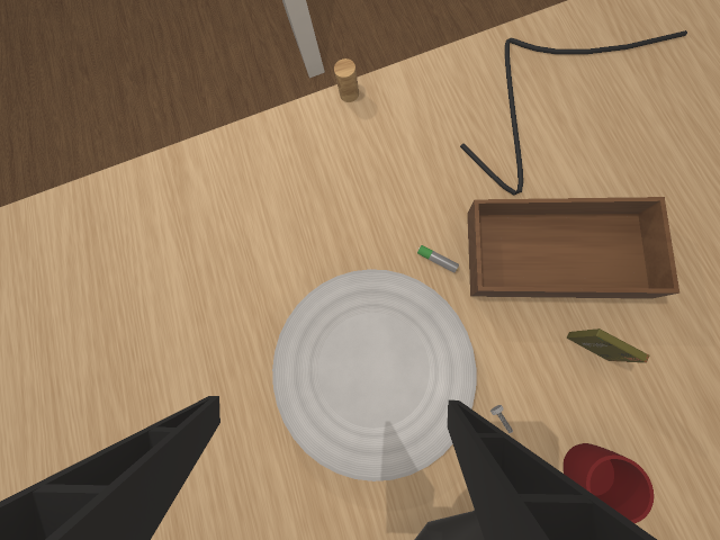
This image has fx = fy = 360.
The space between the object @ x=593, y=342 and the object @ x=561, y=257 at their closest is 34 millimetres.
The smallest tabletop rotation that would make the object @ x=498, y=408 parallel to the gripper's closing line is 59 deg.
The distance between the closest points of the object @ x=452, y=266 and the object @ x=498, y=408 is 134 millimetres.
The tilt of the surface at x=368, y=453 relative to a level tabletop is 20 deg.
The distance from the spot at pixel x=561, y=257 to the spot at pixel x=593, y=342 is 91 millimetres.
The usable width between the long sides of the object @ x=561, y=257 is 83 millimetres.
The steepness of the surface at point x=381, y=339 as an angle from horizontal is 0 deg.
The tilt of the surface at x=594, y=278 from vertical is 90 deg.
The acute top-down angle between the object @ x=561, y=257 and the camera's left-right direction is 2 deg.
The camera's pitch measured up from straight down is 14 deg.
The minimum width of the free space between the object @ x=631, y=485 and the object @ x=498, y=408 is 50 millimetres.
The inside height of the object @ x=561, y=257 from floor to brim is 33 millimetres.
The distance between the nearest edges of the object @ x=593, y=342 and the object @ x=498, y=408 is 92 millimetres.
